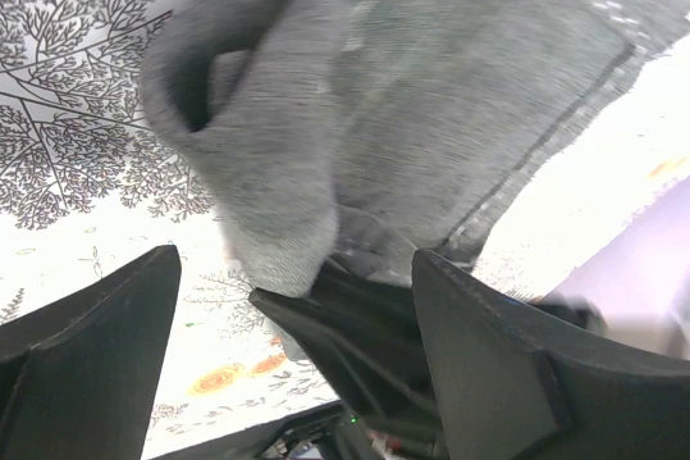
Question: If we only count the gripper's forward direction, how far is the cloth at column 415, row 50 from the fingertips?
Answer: ~0.077 m.

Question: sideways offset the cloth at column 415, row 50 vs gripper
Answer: 0.043 m to the right.

